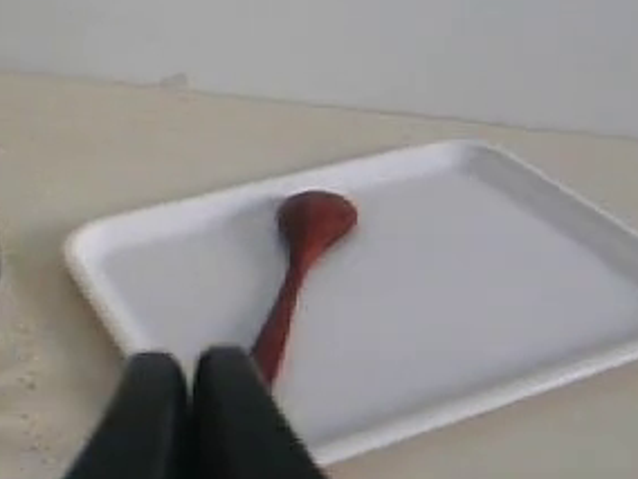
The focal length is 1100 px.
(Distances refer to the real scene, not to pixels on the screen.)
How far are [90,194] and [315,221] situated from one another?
0.425 ft

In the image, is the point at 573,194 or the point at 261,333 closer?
the point at 261,333

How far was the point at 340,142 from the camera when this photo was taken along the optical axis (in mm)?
666

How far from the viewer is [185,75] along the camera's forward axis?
0.718m

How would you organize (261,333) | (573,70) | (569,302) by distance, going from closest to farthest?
(261,333), (569,302), (573,70)

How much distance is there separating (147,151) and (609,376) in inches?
11.50

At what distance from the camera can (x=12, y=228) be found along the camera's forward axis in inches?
22.13

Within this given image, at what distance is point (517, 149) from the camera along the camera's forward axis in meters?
0.672

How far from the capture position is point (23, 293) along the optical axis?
20.13 inches

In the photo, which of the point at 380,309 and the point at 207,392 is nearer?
the point at 207,392

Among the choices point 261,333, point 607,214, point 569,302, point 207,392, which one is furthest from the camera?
point 607,214

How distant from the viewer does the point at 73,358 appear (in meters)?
0.473

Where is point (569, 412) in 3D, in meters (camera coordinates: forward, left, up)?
(0.465, -0.098, -0.068)

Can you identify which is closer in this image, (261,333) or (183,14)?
(261,333)

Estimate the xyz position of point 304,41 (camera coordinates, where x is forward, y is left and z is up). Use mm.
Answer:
(690, 9, 124)

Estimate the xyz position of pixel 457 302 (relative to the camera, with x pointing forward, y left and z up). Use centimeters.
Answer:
(52.4, -6.3, -2.8)

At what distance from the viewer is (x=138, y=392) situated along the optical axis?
10.4cm

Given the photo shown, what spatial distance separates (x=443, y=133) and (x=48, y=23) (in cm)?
26.9

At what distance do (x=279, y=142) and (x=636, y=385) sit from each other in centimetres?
26.2

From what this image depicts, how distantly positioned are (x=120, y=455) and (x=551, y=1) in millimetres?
596

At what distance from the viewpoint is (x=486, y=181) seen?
0.628 metres

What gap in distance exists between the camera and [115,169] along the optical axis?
0.624m

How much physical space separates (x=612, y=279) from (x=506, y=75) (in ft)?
0.575
